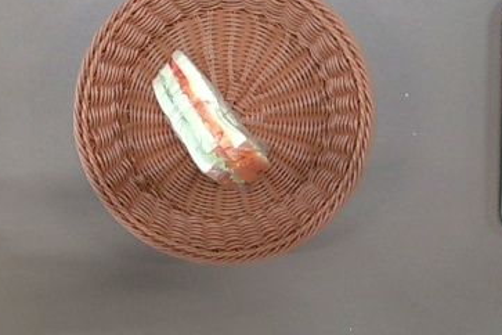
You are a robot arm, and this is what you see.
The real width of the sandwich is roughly 53 mm.
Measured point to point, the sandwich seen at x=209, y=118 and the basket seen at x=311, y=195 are 155 mm apart.
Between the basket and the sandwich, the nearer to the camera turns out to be the sandwich.
